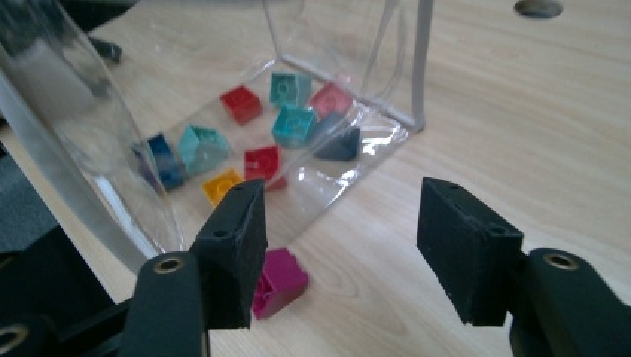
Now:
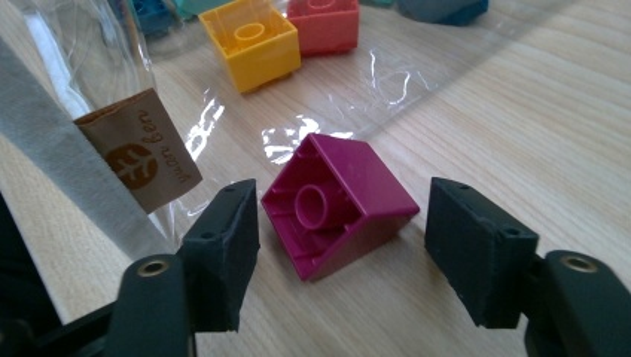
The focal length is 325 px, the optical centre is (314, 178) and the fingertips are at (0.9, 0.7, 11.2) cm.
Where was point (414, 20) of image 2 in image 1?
[319, 158]
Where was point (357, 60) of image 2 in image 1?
[289, 190]
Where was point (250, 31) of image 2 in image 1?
[226, 187]
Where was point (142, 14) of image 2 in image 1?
[165, 179]
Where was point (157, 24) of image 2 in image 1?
[174, 183]
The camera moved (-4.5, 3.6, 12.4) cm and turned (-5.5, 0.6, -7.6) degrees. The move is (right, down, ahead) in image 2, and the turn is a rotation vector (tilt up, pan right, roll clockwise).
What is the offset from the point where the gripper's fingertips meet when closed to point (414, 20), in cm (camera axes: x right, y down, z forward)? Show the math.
In image 1: (319, 158)
Lens distortion: small
With the camera's turn undone = (319, 158) rotated by (5.5, -0.6, 7.6) degrees = (320, 127)
Shift in y = 127 - 20 = 107 px
Pixels from centre = 127 - 178 = -51 px
Depth = (focal length * move down - pixels from centre * move ahead) / shift = (325 * 3.6 - (-51) * 12.4) / 107 = (1170 - (-632.4)) / 107 = 1802.4 / 107 = 16.8 cm
Right of the camera = (x - centre x) * depth / focal length = (414 - 314) * 16.8 / 325 = 5.2 cm
Down from the camera = (y - centre y) * depth / focal length = (20 - 178) * 16.8 / 325 = -8.2 cm
From the fingertips = (right, down, depth) - fingertips = (5.2, -8.2, 16.8) - (0.9, 0.7, 11.2) = (4.3, -8.9, 5.6) cm
Would the fingertips close on that exact spot? no
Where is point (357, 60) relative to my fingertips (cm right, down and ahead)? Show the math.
In image 1: (289, 190)
Lens distortion: small
With the camera's turn undone = (289, 190) rotated by (5.5, -0.6, 7.6) degrees = (286, 155)
Shift in y = 155 - 60 = 95 px
Pixels from centre = 155 - 178 = -23 px
Depth = (focal length * move down - pixels from centre * move ahead) / shift = (325 * 3.6 - (-23) * 12.4) / 95 = (1170 - (-285.2)) / 95 = 1455.2 / 95 = 15.3 cm
Right of the camera = (x - centre x) * depth / focal length = (357 - 314) * 15.3 / 325 = 2.0 cm
Down from the camera = (y - centre y) * depth / focal length = (60 - 178) * 15.3 / 325 = -5.6 cm
From the fingertips = (right, down, depth) - fingertips = (2.0, -5.6, 15.3) - (0.9, 0.7, 11.2) = (1.1, -6.3, 4.1) cm
Would the fingertips close on that exact spot? no
